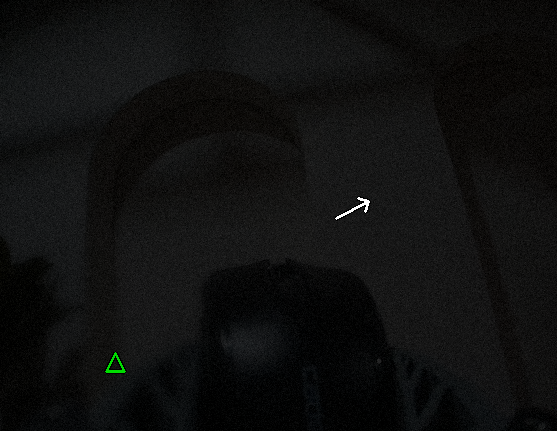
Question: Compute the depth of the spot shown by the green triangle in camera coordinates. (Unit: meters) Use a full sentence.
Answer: From the lens, the spot shown by the green triangle is about 1.35 m away.

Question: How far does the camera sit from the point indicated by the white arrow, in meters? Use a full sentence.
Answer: The distance between the lens and the point indicated by the white arrow is 1.27 m.

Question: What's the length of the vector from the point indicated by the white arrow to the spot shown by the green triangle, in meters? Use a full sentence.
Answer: The direct distance between the point indicated by the white arrow and the spot shown by the green triangle works out to 1.07 m.

